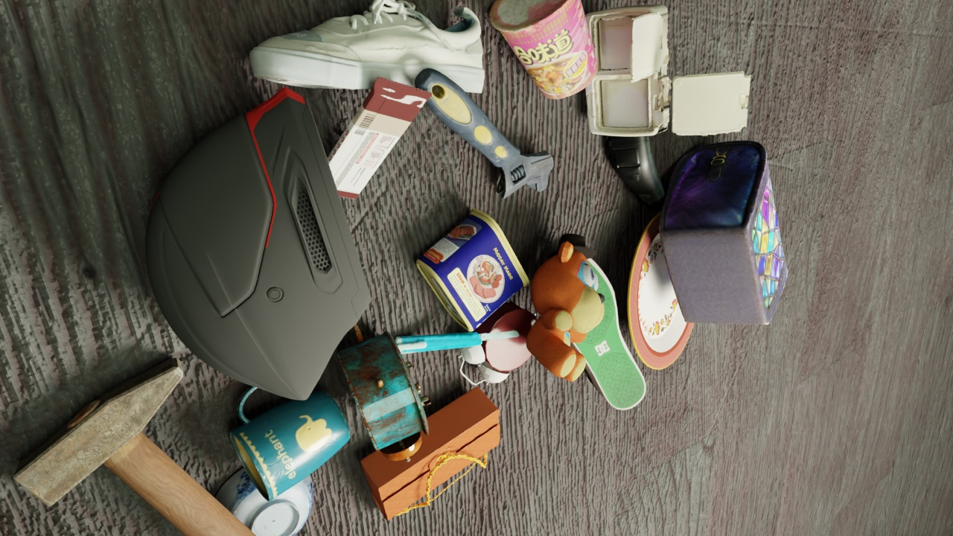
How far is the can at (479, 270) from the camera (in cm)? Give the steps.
Edges: (437, 298), (507, 240)
True size parallel to the image plane ≈ 10.6 cm
Apparent size = sqrt((507 - 437)^2 + (298 - 240)^2) = 91 px
Focal length ≈ 680 px
Distance = focal length * true size / apparent size = 680 * 10.6 / 91 = 79.2 cm
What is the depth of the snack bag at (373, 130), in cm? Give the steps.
Edges: (418, 88), (340, 196)
True size parallel to the image plane ≈ 12.5 cm
Apparent size = sqrt((418 - 340)^2 + (196 - 88)^2) = 133 px
Distance = focal length * true size / apparent size = 680 * 12.5 / 133 = 63.9 cm
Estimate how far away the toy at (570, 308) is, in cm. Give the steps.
Edges: (573, 234), (561, 378)
True size parallel to the image plane ≈ 17.3 cm
Apparent size = sqrt((573 - 561)^2 + (378 - 234)^2) = 144 px
Distance = focal length * true size / apparent size = 680 * 17.3 / 144 = 81.7 cm
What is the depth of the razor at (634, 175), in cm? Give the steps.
Edges: (629, 137), (648, 205)
True size parallel to the image plane ≈ 9.4 cm
Apparent size = sqrt((648 - 629)^2 + (205 - 137)^2) = 71 px
Distance = focal length * true size / apparent size = 680 * 9.4 / 71 = 90.0 cm
